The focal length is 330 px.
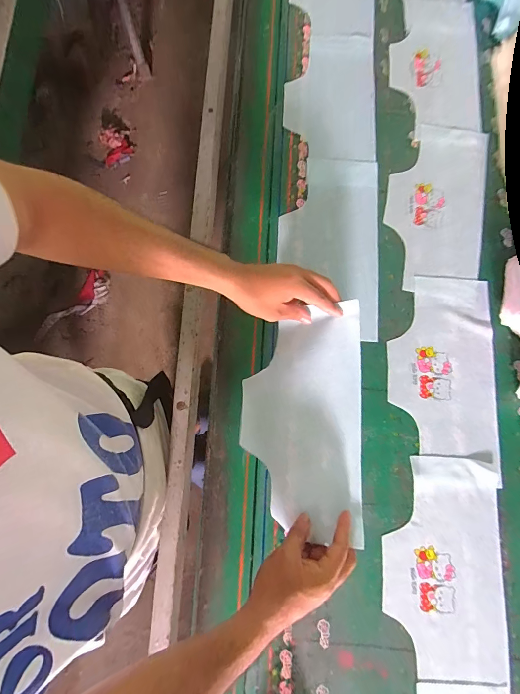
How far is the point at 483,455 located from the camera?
510 millimetres

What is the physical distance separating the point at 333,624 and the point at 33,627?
1.307ft

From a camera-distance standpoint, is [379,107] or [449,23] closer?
[379,107]

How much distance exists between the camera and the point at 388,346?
543 millimetres

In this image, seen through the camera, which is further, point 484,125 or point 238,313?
point 484,125

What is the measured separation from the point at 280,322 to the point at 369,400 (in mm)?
184

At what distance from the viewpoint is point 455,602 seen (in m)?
0.47

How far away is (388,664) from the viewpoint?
44.7 centimetres

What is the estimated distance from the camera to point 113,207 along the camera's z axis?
13.96 inches

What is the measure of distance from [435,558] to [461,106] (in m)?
0.79

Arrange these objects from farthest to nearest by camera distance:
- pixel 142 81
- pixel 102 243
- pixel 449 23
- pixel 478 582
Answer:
pixel 142 81
pixel 449 23
pixel 478 582
pixel 102 243

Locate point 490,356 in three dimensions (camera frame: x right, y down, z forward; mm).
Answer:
(370, 15, 544)

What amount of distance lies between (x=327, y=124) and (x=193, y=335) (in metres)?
0.47

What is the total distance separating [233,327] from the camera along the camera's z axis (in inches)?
21.74

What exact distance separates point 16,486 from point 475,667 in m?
0.62

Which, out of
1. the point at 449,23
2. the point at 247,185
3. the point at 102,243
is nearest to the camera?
the point at 102,243

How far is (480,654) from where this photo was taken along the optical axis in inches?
18.05

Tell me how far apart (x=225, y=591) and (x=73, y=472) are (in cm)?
32.9

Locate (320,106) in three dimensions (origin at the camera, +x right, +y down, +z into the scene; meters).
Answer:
(0.113, -0.453, 0.631)

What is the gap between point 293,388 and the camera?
0.48m

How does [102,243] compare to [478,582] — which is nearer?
[102,243]

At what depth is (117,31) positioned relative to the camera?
1.95 metres

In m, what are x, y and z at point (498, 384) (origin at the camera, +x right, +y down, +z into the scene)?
(0.382, 0.060, 0.540)
